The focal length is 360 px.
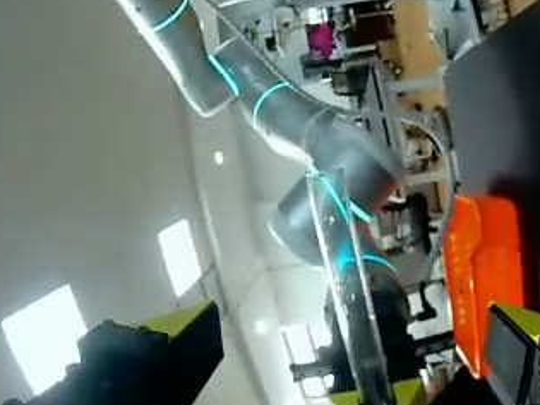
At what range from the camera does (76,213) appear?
2101 mm

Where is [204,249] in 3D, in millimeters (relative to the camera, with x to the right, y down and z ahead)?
(-723, 515, 3942)

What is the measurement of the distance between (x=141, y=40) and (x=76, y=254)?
2.136 meters

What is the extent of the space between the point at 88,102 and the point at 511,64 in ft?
8.590

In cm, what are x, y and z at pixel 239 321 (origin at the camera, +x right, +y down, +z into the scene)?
(-40.7, 140.9, 418.4)

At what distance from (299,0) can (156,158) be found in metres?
1.930

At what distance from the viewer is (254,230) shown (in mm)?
5579

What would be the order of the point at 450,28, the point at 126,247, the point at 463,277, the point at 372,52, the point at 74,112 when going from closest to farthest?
the point at 463,277 < the point at 450,28 < the point at 74,112 < the point at 126,247 < the point at 372,52

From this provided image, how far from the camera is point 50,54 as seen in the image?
1.920 metres

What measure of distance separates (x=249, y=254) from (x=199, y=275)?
1560mm

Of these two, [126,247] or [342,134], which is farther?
[126,247]

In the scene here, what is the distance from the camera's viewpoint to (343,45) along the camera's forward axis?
4.474 meters

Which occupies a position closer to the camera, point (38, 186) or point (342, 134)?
point (342, 134)

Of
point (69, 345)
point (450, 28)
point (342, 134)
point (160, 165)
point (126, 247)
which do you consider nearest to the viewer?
point (342, 134)

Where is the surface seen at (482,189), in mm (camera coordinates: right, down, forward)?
(369, -18, 561)

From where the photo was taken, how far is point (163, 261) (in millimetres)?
3075

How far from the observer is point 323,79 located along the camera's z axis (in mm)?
5127

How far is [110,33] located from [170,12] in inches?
105.00

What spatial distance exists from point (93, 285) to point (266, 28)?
2.016 m

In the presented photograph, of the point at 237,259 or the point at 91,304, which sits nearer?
the point at 91,304

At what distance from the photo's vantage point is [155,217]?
10.156 feet

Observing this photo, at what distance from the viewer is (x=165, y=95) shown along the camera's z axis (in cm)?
360.8

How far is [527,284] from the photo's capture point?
0.425 metres
